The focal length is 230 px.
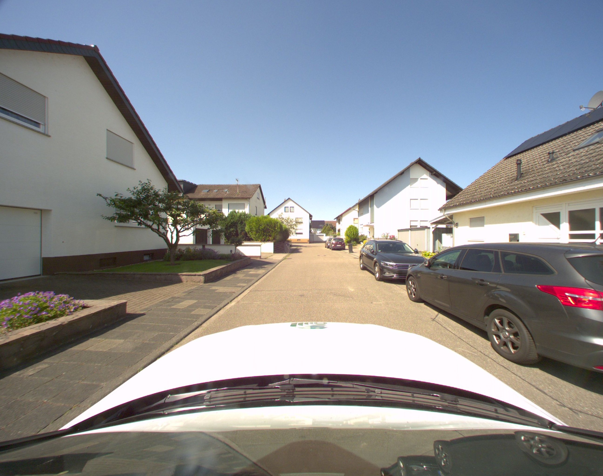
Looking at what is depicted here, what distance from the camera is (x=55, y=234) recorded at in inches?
297

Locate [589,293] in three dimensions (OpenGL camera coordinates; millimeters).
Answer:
(2753, -543, -2192)

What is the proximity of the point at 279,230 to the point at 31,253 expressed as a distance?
53.2 feet

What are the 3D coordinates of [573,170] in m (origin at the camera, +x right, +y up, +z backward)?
(8.86, 2.15, -7.48)

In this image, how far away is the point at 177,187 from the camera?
13736mm

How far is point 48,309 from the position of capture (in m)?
3.37

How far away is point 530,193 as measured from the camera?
28.4 ft

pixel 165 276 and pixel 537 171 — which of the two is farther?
pixel 537 171

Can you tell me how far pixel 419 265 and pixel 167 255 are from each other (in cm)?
1189

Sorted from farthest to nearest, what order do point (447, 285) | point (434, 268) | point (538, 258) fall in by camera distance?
point (434, 268) > point (447, 285) > point (538, 258)

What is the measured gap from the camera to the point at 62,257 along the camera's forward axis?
7.75 metres

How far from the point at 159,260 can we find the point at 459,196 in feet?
59.0

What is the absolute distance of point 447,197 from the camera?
3229 cm

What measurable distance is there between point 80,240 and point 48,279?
1.85 m

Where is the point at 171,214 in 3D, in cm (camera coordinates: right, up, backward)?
(-586, 97, -985)

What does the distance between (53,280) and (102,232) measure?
2.80m

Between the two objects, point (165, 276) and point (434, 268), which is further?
point (165, 276)

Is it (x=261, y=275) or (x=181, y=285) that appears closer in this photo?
(x=181, y=285)

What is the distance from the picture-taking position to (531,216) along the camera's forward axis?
9.23m

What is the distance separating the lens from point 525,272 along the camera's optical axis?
9.23 ft

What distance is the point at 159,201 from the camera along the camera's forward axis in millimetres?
10136

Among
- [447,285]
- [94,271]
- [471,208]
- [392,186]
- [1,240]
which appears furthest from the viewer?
[392,186]

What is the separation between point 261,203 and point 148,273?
34.2m
